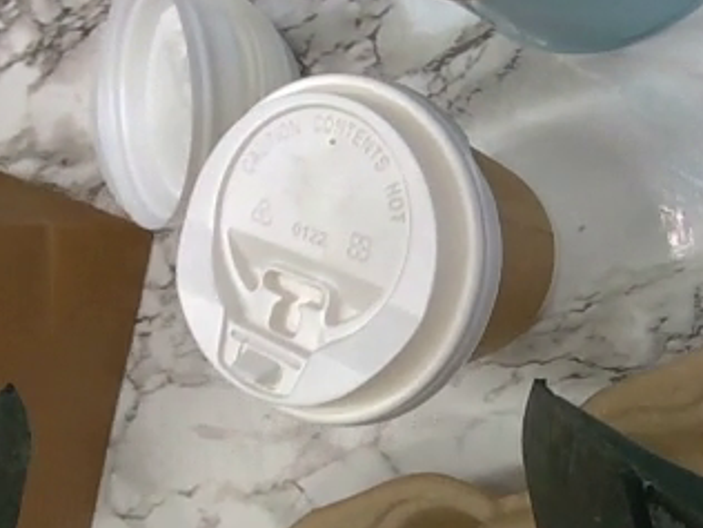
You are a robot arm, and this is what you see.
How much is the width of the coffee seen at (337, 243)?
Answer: 8.6 cm
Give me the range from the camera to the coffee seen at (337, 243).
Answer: 21.4 cm
